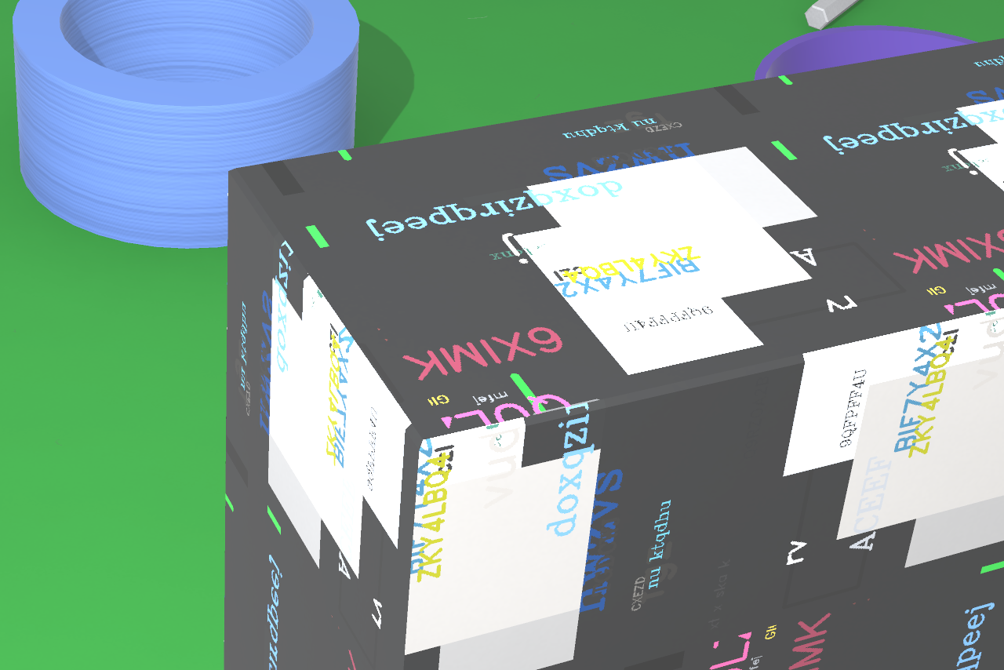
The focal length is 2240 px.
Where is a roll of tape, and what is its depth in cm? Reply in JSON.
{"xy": [174, 132], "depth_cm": 63.9}
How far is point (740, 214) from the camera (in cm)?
31.6
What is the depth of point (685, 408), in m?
0.284
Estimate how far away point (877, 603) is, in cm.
32.5
